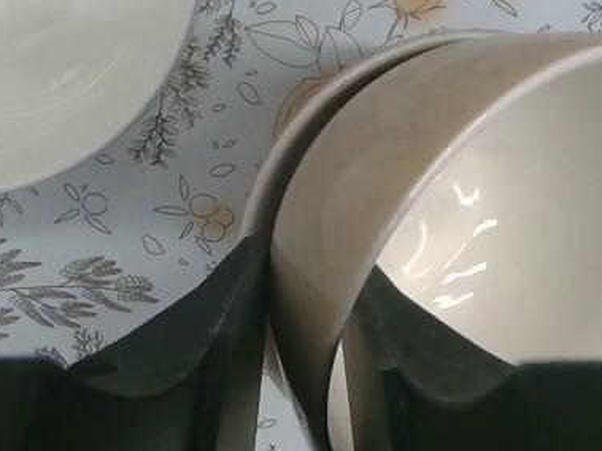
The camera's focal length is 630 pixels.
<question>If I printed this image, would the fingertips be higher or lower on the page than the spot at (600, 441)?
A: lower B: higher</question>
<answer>B</answer>
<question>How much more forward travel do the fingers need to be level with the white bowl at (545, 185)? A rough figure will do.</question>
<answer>3 cm.</answer>
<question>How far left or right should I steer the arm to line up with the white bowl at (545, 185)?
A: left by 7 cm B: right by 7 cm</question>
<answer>B</answer>
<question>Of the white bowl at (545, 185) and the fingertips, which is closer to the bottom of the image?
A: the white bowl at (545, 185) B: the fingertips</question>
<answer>B</answer>
